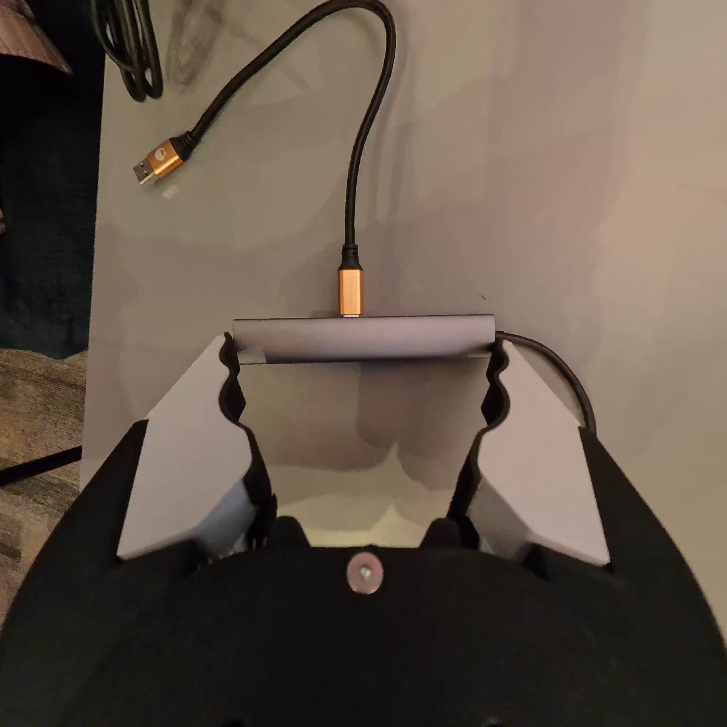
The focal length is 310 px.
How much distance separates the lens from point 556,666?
0.134 ft

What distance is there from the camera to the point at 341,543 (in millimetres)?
183

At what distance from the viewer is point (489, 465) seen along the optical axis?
0.237 ft

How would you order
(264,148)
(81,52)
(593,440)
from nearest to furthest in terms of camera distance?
(593,440), (264,148), (81,52)

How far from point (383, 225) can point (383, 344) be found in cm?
6.8

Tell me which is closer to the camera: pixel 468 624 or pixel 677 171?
pixel 468 624

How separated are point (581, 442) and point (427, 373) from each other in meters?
0.089

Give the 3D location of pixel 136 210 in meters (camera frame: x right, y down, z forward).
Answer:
(-0.145, -0.098, 0.196)

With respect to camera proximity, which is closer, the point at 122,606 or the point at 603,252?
the point at 122,606

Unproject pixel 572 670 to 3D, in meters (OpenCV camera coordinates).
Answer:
(0.028, 0.041, 0.040)

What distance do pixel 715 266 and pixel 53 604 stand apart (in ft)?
0.763

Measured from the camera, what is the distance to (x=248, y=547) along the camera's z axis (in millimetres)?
187

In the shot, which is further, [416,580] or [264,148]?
[264,148]

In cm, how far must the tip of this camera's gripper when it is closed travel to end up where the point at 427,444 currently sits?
7.0

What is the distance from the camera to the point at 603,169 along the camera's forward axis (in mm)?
138

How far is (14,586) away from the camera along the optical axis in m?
1.347

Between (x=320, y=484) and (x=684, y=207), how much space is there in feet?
0.731

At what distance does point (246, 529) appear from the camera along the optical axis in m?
0.073

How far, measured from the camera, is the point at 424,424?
0.166 metres

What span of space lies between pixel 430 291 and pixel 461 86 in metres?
0.098

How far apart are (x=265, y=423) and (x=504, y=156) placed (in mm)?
192

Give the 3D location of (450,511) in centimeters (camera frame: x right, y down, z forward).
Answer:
(4.7, 8.1, 16.6)

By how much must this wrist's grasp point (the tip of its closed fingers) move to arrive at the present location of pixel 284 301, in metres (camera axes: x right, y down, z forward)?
(-0.047, -0.021, 0.027)

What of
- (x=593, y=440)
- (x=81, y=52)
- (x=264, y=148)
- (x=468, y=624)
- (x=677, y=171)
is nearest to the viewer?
(x=468, y=624)

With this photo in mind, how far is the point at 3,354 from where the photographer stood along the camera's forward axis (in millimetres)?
1220

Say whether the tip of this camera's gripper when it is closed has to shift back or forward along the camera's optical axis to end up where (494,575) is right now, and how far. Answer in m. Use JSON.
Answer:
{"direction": "back", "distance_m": 0.103}

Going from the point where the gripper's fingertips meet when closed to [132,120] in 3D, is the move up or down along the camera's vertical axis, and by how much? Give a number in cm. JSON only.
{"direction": "up", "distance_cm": 13.7}
